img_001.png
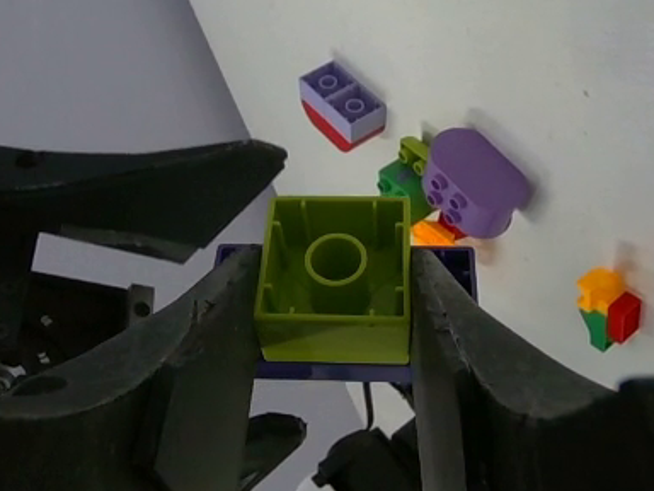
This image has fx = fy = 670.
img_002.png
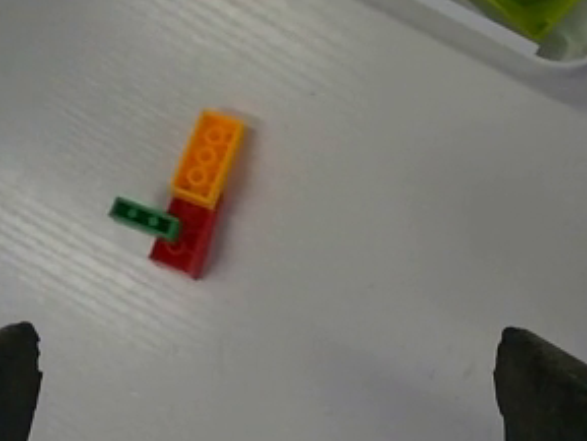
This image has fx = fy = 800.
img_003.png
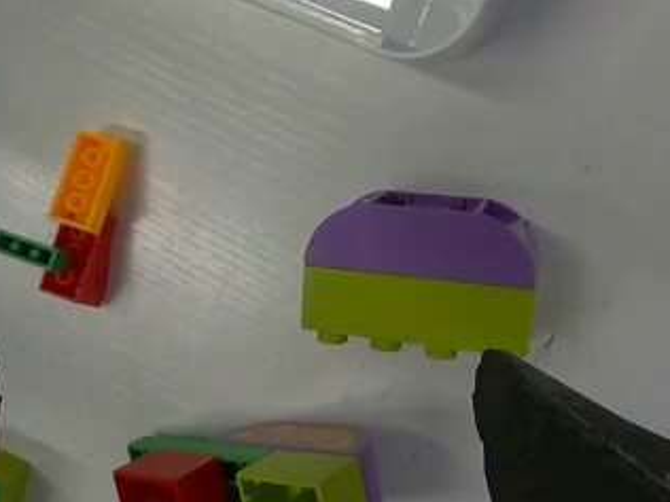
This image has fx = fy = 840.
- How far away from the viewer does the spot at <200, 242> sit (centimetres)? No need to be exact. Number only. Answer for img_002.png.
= 28
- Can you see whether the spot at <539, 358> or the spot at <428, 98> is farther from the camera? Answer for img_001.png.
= spot at <428, 98>
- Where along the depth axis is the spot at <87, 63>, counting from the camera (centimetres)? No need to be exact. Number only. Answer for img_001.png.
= 71
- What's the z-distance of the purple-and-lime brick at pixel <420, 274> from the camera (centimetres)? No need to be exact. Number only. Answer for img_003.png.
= 23
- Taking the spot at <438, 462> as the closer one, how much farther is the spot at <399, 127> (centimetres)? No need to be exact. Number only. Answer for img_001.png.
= 38
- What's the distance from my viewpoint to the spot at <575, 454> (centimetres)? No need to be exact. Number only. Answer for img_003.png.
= 10
